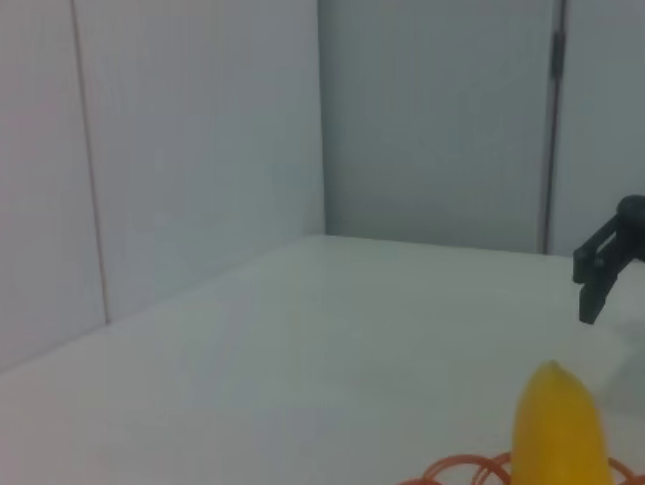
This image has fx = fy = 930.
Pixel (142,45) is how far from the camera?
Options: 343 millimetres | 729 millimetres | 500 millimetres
729 millimetres
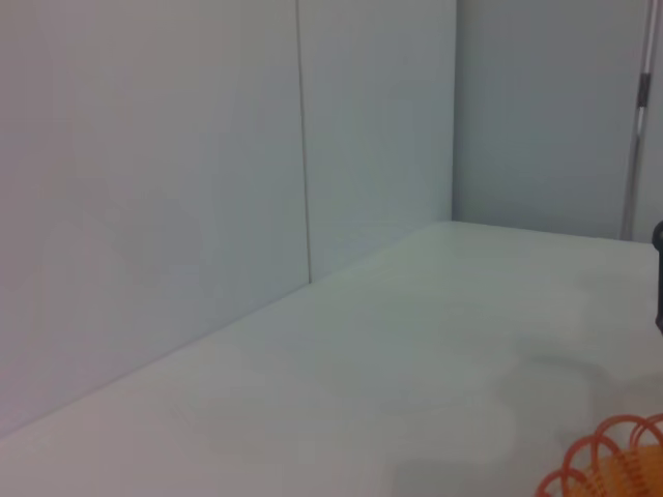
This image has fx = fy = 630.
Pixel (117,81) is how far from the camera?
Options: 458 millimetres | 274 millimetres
458 millimetres
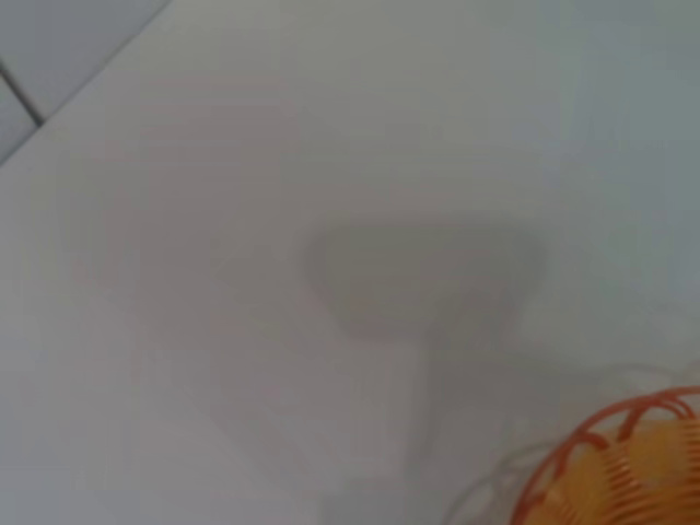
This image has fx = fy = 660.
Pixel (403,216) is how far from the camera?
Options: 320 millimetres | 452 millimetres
320 millimetres
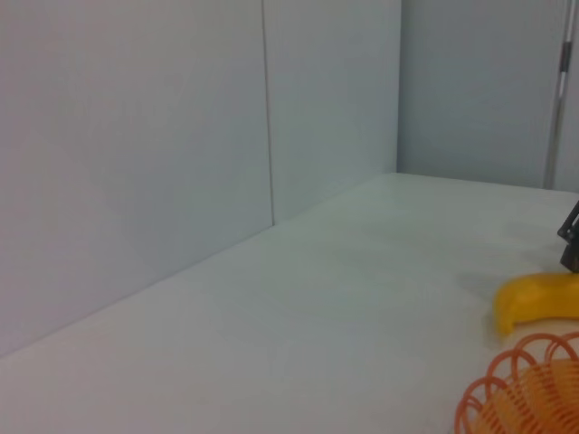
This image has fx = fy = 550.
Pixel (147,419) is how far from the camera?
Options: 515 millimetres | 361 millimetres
361 millimetres
